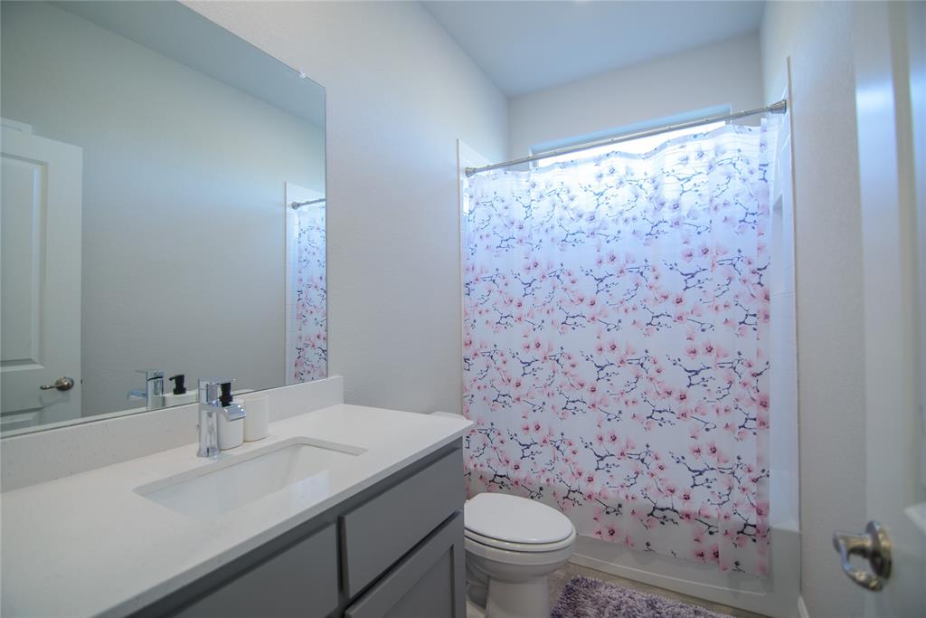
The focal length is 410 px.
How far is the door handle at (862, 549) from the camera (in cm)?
53.4
